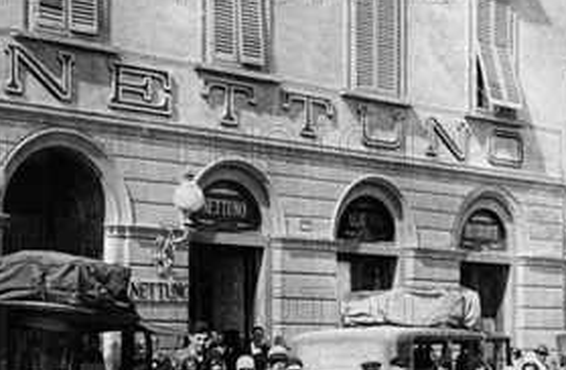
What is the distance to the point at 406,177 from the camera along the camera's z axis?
24871 millimetres

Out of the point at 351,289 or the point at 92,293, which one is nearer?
the point at 92,293

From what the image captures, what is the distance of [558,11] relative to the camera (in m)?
28.0

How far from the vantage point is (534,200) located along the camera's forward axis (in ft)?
90.1

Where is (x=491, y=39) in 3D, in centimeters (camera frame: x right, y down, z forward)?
(341, -237, 2659)

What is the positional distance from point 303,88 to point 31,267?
952 cm

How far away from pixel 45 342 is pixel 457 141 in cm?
1292

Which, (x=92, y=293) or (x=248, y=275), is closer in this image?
(x=92, y=293)

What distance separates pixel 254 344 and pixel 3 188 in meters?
4.24

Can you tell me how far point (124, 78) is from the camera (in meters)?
20.6

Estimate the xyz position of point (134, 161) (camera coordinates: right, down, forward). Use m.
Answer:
(-1.86, -0.29, 20.69)

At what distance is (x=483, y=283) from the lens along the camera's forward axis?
2694cm

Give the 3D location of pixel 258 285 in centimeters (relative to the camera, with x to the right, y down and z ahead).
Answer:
(-33, 139, 2261)

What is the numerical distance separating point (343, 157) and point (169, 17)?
12.5 ft

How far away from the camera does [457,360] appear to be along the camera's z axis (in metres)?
18.7

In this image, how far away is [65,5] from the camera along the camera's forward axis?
1997 cm

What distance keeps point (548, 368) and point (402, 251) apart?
494cm

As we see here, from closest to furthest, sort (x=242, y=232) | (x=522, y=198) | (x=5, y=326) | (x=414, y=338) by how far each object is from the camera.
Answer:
(x=5, y=326) < (x=414, y=338) < (x=242, y=232) < (x=522, y=198)

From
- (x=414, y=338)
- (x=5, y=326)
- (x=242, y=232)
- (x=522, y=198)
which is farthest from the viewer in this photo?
(x=522, y=198)

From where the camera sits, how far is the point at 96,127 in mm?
20227

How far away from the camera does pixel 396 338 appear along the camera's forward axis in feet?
60.6

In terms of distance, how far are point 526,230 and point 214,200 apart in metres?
7.27

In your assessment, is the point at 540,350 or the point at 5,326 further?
the point at 540,350
